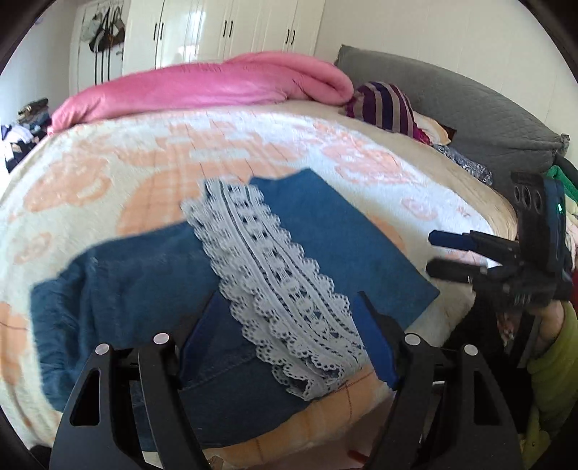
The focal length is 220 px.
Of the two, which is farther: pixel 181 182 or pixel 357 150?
pixel 357 150

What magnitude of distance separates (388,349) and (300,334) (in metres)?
0.081

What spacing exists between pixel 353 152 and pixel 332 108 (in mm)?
806

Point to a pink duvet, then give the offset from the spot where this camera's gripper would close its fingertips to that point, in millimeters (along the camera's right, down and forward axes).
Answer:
[216,83], offset (-274, -634, 544)

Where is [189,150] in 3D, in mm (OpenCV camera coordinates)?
(-178, -159, 353)

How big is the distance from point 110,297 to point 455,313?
0.357 meters

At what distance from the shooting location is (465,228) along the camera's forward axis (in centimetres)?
32.7

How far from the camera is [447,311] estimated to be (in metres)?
0.201

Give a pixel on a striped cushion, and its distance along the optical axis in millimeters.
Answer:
(382, 105), 935 millimeters

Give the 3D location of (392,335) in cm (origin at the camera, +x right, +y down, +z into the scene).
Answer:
(4.1, 3.8, 7.4)

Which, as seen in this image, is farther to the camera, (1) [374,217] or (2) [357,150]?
(2) [357,150]

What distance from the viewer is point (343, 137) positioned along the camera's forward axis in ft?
1.803

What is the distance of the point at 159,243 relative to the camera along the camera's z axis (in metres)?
0.172

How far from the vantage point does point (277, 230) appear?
0.204m

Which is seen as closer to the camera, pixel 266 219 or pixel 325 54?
pixel 266 219

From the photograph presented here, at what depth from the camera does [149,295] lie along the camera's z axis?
13.4cm

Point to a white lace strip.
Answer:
[274,274]

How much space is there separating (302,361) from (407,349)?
0.261 feet

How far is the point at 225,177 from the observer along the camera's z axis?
304mm

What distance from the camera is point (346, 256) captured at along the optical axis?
0.698 feet
